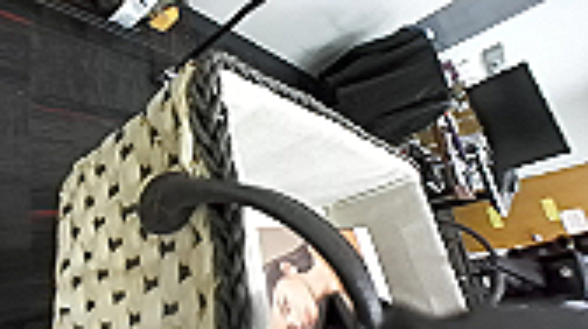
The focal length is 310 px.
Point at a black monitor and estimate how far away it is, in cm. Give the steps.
Position in the image: (523, 134)
Edge pixels: (501, 75), (532, 160)
Size in the image = sqrt((532 - 501)^2 + (160 - 75)^2) = 90 px
True size: about 54.4 cm
Distance from the camera = focal length * true size / size in the image = 310 * 54.4 / 90 = 187.4 cm
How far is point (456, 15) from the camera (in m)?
1.84
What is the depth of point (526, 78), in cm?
178.7
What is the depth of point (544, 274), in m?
0.35
